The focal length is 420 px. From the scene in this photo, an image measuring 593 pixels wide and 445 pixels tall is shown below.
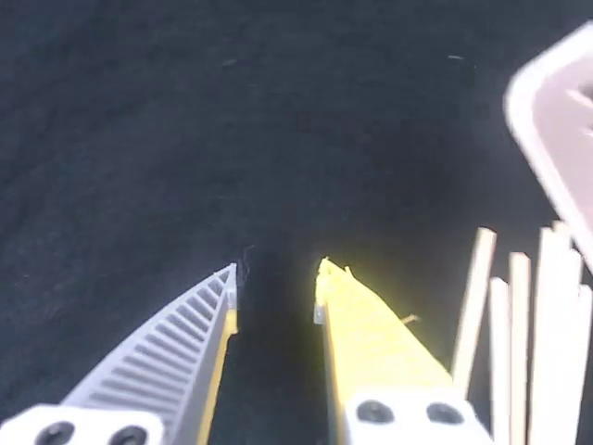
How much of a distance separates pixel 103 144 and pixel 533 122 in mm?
160

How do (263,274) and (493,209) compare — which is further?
(493,209)

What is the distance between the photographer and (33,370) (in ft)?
0.442

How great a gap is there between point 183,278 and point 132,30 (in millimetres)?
84

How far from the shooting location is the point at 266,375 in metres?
0.151

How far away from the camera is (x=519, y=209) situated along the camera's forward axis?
17.3cm

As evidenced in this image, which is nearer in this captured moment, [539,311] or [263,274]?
[263,274]

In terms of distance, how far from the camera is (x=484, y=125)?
16.9 cm

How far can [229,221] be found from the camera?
14.7 cm

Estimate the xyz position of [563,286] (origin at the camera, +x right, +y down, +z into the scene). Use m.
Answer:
(0.116, 0.029, 0.176)

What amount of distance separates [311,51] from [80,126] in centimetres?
8.3

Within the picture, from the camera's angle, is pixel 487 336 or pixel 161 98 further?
pixel 487 336

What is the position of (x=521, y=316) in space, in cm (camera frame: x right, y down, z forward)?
(9.6, 4.1, 17.3)

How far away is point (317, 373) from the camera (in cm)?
15.6

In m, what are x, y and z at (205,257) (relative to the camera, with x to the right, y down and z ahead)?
(-0.028, 0.014, 0.146)

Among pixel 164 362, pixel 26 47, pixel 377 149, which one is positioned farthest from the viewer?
pixel 377 149

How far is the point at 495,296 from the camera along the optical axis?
6.70 inches

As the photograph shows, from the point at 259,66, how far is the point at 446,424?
12.1cm

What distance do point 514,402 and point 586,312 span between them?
0.049 m

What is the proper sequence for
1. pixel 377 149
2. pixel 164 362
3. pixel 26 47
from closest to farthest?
pixel 164 362 < pixel 26 47 < pixel 377 149

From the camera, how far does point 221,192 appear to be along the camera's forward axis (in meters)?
0.146

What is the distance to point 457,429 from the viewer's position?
0.071 meters

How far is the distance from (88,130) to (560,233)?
0.185 m
